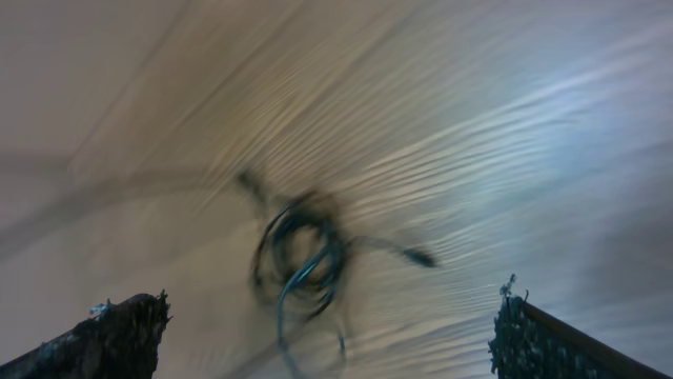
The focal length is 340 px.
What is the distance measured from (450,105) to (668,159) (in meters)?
0.152

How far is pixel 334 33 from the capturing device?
0.378 m

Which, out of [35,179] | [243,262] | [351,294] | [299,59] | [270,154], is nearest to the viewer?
[351,294]

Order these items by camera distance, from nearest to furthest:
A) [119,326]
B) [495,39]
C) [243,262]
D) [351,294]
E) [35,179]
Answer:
[119,326] → [495,39] → [351,294] → [243,262] → [35,179]

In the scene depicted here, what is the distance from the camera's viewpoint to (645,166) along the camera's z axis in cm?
22.9

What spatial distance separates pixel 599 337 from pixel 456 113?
20.3 cm

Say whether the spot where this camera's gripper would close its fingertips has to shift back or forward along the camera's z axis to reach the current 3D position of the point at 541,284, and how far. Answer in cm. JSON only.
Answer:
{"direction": "forward", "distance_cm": 17.4}

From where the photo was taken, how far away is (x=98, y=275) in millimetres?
828

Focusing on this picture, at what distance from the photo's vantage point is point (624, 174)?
236 millimetres

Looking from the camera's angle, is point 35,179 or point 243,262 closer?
point 243,262

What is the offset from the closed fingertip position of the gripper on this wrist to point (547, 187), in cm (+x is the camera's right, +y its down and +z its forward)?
(16.7, -3.5, 16.9)

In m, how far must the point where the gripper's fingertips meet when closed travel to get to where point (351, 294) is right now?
0.297

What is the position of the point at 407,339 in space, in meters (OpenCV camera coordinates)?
(0.074, 0.152, 0.340)

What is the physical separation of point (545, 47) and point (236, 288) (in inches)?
18.44

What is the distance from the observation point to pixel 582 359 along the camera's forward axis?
6.5 centimetres

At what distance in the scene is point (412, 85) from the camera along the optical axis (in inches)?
12.83

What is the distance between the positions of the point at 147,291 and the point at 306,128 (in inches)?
20.08

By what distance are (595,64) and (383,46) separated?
17.9cm

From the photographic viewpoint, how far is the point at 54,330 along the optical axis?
830mm

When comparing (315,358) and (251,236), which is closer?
(315,358)

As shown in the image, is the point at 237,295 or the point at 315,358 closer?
the point at 315,358

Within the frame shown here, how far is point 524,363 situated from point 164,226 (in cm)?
64.8

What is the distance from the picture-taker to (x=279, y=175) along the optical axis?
1.440ft

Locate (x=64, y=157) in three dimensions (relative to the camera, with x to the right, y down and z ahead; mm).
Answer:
(-728, -82, 913)

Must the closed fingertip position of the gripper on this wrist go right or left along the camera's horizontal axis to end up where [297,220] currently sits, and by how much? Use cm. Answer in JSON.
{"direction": "left", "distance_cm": 4.5}

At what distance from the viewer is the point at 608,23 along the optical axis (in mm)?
238

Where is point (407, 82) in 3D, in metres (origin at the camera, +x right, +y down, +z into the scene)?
(0.072, -0.102, 0.329)
